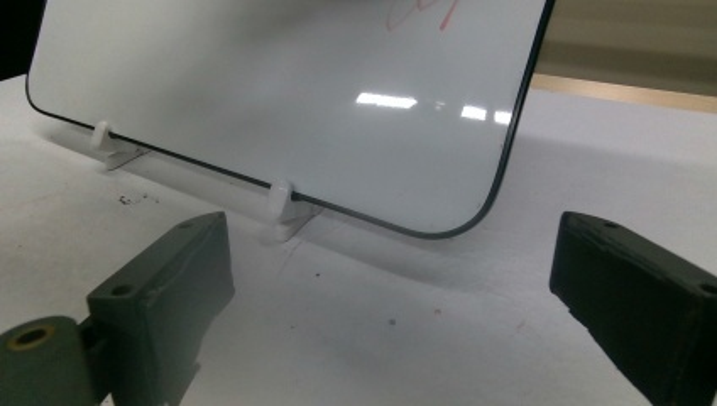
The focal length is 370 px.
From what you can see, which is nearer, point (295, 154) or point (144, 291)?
point (144, 291)

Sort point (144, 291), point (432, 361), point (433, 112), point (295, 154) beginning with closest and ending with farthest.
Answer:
point (144, 291) → point (432, 361) → point (433, 112) → point (295, 154)

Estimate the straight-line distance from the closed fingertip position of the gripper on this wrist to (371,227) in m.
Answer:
0.10

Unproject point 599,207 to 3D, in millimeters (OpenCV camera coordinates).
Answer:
(147, 3, 222)

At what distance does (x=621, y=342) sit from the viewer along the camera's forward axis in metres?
0.07

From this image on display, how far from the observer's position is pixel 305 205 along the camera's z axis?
0.21 meters

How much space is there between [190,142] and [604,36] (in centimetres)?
144.0

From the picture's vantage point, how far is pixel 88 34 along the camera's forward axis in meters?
0.28

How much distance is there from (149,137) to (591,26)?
1434 mm

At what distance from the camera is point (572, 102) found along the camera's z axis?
1.082 ft

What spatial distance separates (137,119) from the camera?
25.4 cm

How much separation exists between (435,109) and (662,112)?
0.857ft

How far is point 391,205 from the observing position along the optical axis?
178 mm

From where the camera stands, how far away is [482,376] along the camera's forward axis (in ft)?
0.48

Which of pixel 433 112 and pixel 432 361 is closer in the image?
pixel 432 361

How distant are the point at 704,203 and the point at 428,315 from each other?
0.19 meters

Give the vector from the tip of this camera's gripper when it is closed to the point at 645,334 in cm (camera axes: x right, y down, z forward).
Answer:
(4.5, 1.8, -4.5)

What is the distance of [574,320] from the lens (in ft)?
0.53

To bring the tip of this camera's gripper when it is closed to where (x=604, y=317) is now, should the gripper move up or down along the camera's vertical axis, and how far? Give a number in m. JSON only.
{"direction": "down", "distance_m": 0.018}

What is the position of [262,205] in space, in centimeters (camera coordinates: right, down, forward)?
(-6.1, 0.2, 23.6)

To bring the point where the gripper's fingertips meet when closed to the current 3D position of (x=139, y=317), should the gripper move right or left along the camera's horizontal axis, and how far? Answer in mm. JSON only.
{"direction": "left", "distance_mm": 45}

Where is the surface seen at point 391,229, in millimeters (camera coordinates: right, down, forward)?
(16, 13, 179)

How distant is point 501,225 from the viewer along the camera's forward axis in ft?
0.70

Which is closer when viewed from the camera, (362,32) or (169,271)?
(169,271)

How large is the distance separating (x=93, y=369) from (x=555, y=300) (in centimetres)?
17.7

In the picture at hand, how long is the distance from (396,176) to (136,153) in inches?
8.83

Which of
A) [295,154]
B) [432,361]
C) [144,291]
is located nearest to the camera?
[144,291]
